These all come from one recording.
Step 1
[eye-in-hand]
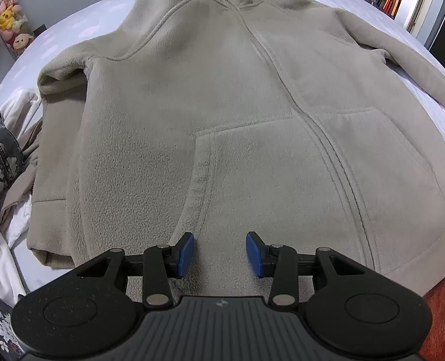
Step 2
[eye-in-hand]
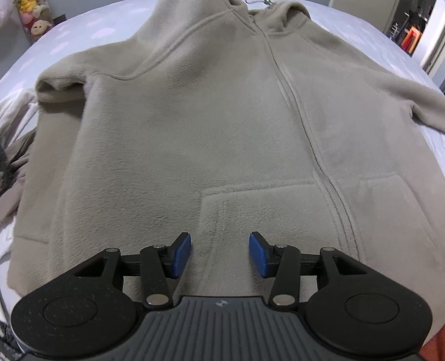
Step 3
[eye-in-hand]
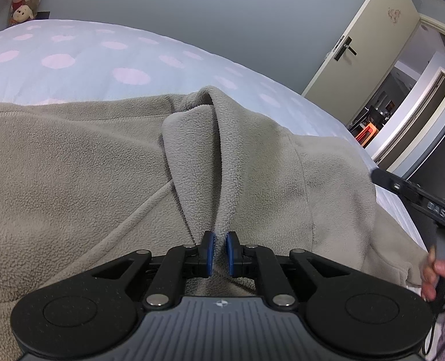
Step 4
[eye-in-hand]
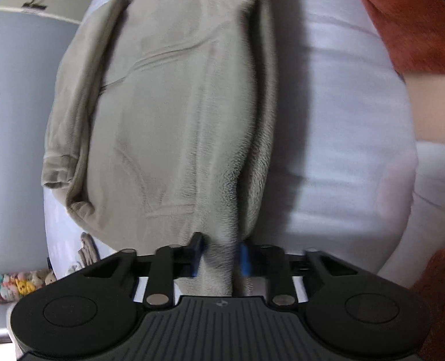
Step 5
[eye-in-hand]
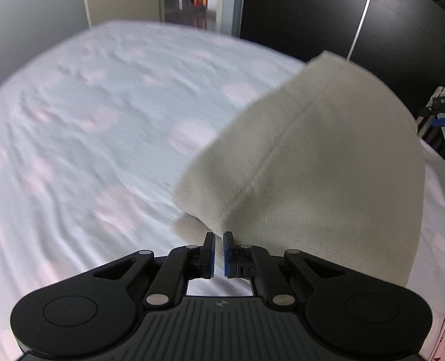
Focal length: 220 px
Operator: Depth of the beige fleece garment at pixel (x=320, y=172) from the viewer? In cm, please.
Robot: 20.1 centimeters
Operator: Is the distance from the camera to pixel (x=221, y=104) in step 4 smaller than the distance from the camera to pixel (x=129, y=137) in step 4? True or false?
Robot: true
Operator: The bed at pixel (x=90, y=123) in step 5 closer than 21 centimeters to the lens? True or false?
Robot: false
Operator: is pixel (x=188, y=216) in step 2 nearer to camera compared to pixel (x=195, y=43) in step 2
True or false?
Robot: true
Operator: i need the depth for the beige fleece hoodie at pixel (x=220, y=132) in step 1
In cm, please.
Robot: 20.7 centimeters
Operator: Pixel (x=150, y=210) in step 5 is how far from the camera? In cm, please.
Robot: 23.0 centimeters
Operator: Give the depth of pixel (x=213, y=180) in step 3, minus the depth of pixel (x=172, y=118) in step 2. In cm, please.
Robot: -5.7 centimeters
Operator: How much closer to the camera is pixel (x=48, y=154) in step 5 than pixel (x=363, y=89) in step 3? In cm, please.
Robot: 125.7 centimeters
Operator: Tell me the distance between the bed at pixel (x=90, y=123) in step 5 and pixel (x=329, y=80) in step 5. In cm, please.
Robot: 40.2 centimeters
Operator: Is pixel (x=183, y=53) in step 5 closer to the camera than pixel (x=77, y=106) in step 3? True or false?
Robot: false
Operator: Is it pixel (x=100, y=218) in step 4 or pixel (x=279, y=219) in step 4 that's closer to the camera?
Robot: pixel (x=279, y=219) in step 4
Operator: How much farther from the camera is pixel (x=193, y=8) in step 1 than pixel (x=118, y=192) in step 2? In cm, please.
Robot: 12.1 centimeters
